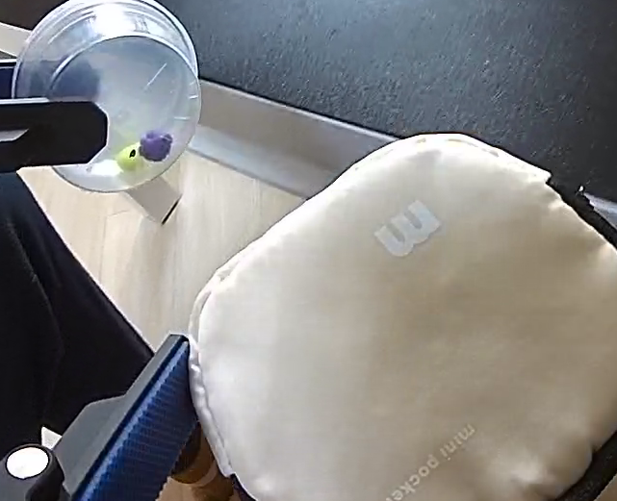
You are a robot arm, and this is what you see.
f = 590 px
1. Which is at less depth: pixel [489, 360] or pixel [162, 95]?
Comparing how far pixel [489, 360] and pixel [162, 95] are from the camera, the nearer is pixel [489, 360].
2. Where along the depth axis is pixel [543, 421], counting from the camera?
Pixel [543, 421] has a depth from the camera of 91 millimeters.
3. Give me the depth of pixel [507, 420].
The camera's distance to pixel [507, 420] comes out to 93 millimeters.
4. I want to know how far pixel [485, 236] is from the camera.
Judging by eye, pixel [485, 236] is 103 millimeters from the camera.
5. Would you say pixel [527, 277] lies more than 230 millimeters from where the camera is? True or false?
false
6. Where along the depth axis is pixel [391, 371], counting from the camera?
The depth of pixel [391, 371] is 101 millimeters.
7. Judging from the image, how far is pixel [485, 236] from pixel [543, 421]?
The segment joining pixel [485, 236] and pixel [543, 421] has a length of 35 millimeters.
